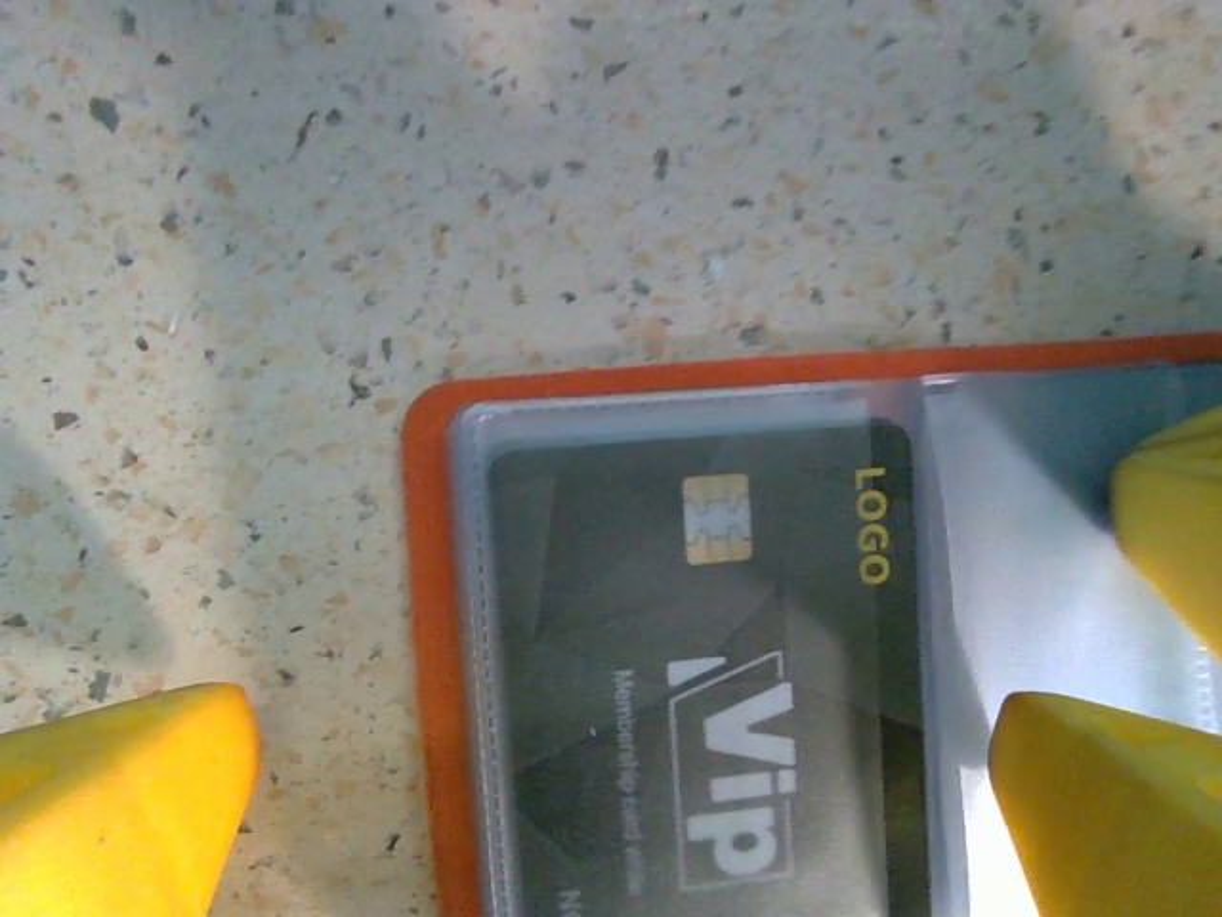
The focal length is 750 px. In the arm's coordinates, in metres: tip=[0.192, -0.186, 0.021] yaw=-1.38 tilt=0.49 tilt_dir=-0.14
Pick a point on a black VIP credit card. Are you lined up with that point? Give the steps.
Black VIP credit card: pixel (707, 597)
Going straight down, the gripper lands at: (612, 710)
Gap right in the picture ≈ 0.012 m
Gap up in the picture ≈ 0.015 m
Picture right, in the arm's axes = (cos(yaw), sin(yaw)) = (cos(-1.38), sin(-1.38)) = (0.190, -0.982)
Picture up, in the arm's axes = (-sin(yaw), cos(yaw)) = (0.982, 0.190)
Move = gap right × picture right + gap up × picture up = 0.012 × (0.190, -0.982) + 0.015 × (0.982, 0.190) = (0.017, -0.009) m
Target = tip + move = (0.192, -0.186) + (0.017, -0.009) = (0.209, -0.195) m
Distance to move = √(0.017² + (-0.009)²) = 0.019 m
Lined up (within 0.02 m)? 0.019 < 0.02, so yes
